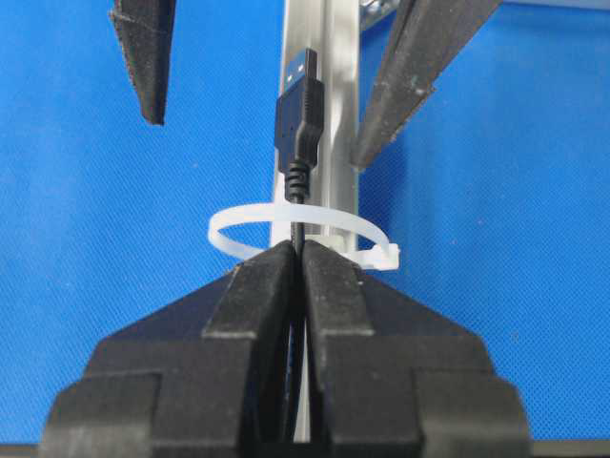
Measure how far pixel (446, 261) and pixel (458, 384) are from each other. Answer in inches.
6.2 inches
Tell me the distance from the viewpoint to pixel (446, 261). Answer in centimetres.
22.6 centimetres
